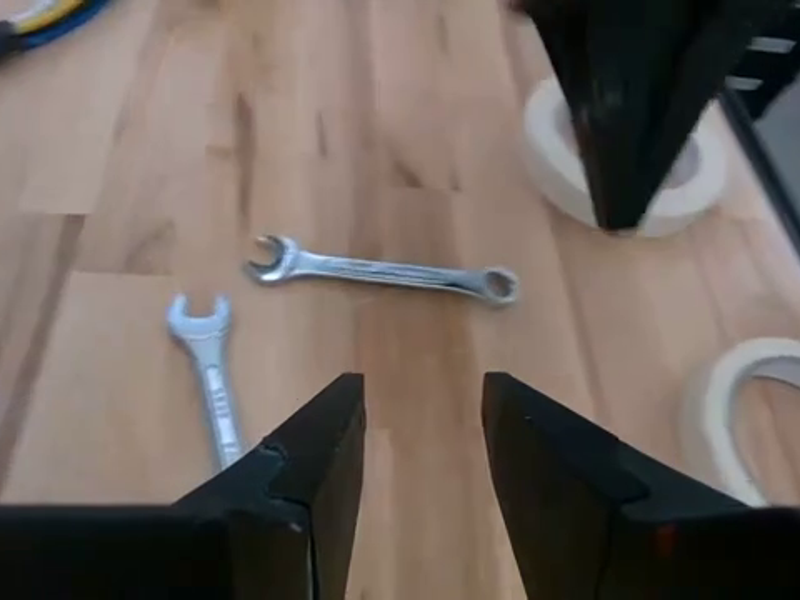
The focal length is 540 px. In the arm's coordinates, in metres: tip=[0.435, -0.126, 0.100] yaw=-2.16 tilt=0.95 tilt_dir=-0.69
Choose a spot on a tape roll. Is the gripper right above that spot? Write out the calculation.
Tape roll: pixel (695, 184)
Going straight down, the gripper lands at: (373, 516)
Gap right in the picture ≈ 0.164 m
Gap up in the picture ≈ 0.164 m
Picture right, in the arm's axes = (cos(yaw), sin(yaw)) = (cos(-2.16), sin(-2.16)) = (-0.556, -0.831)
Picture up, in the arm's axes = (-sin(yaw), cos(yaw)) = (0.831, -0.556)
Move = gap right × picture right + gap up × picture up = 0.164 × (-0.556, -0.831) + 0.164 × (0.831, -0.556) = (0.045, -0.227) m
New position = tip + move = (0.435, -0.126) + (0.045, -0.227) = (0.480, -0.353) m
Length of the move = √(0.045² + (-0.227)²) = 0.231 m
Lined up (within 0.02 m)? 0.231 ≥ 0.02, so no
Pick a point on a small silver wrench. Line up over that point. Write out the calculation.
Small silver wrench: pixel (490, 284)
Going straight down, the gripper lands at: (373, 516)
Gap right in the picture ≈ 0.053 m
Gap up in the picture ≈ 0.104 m
Picture right, in the arm's axes = (cos(yaw), sin(yaw)) = (cos(-2.16), sin(-2.16)) = (-0.556, -0.831)
Picture up, in the arm's axes = (-sin(yaw), cos(yaw)) = (0.831, -0.556)
Move = gap right × picture right + gap up × picture up = 0.053 × (-0.556, -0.831) + 0.104 × (0.831, -0.556) = (0.057, -0.102) m
New position = tip + move = (0.435, -0.126) + (0.057, -0.102) = (0.492, -0.228) m
Length of the move = √(0.057² + (-0.102)²) = 0.117 m
Lined up before the move (within 0.02 m)? 0.117 ≥ 0.02, so no
